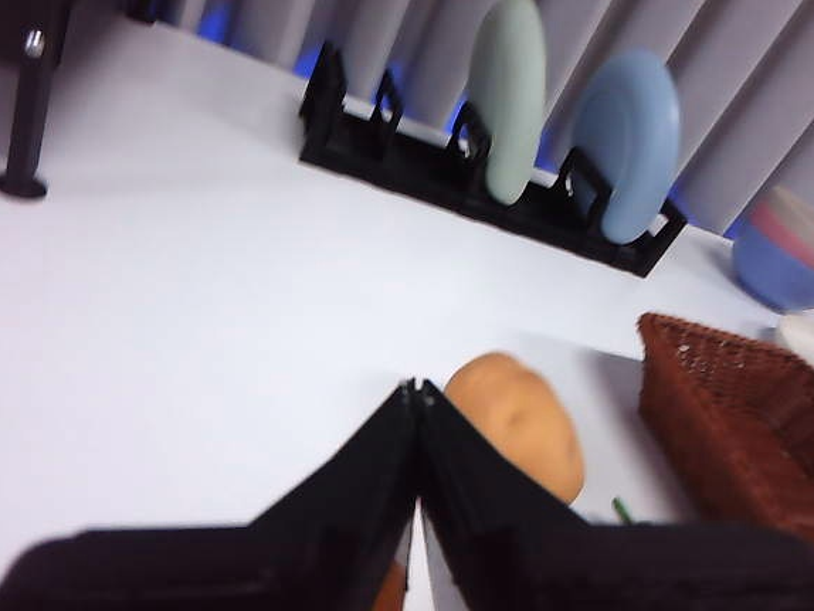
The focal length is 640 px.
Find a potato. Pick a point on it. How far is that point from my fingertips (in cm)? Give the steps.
Where the fingertips would meet: at (415, 401), depth ≈ 13.3 cm
Potato: at (519, 420), depth ≈ 31.7 cm
Ahead = object depth − fingertip depth = 31.7 − 13.3 = 18.4 cm
Right of the fingertips ≈ 5.1 cm
Down from the fingertips ≈ 4.6 cm
Straight-line distance = √(ahead² + right² + down²) = √(18.4² + 5.1² + 4.6²) = 19.6 cm
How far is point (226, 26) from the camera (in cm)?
74.9
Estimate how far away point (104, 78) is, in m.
0.541
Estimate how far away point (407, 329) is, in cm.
44.3
